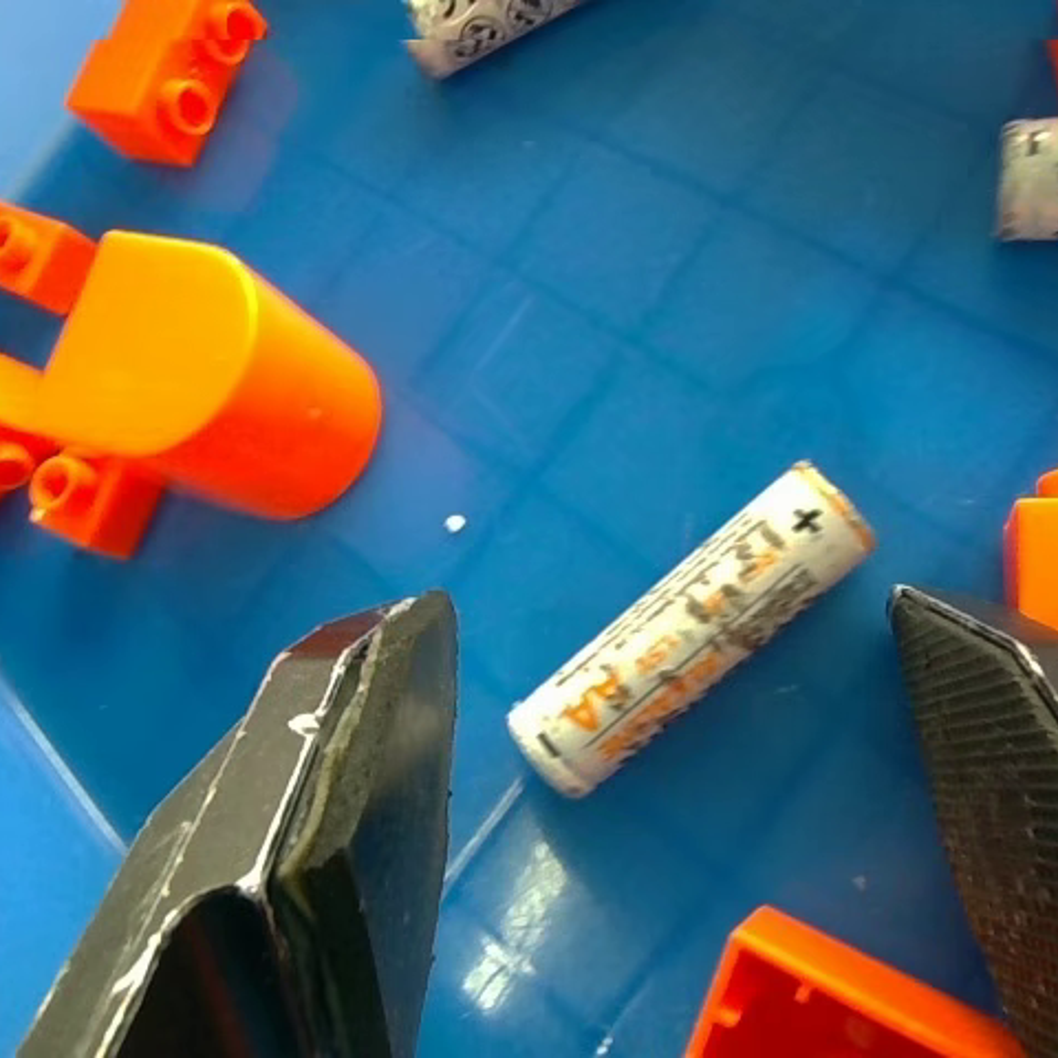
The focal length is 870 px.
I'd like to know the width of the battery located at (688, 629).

about 1.3 centimeters

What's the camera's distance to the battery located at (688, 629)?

about 10.0 centimeters

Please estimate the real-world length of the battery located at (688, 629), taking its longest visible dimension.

about 4.7 centimeters

